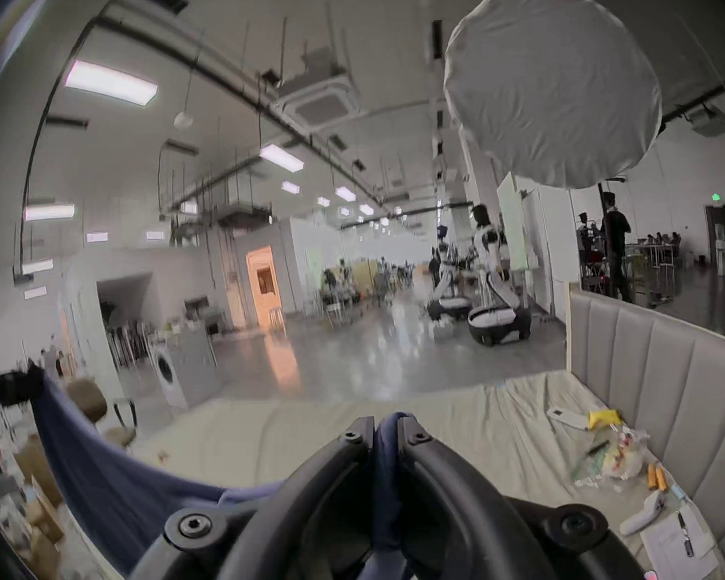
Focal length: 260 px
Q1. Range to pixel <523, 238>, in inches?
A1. 125.0

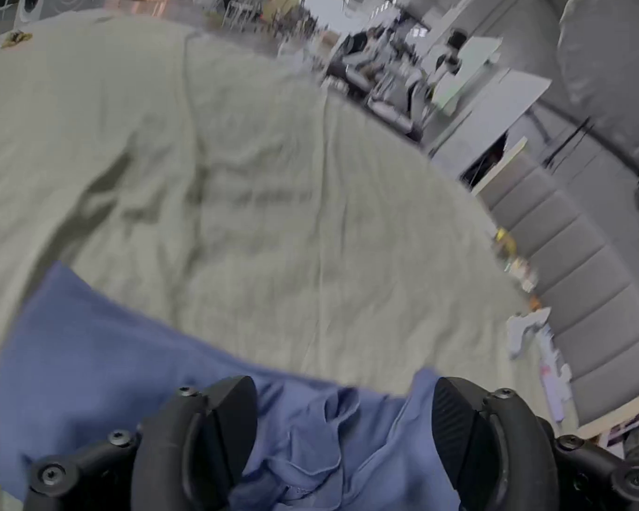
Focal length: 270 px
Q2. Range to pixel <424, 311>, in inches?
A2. 13.0

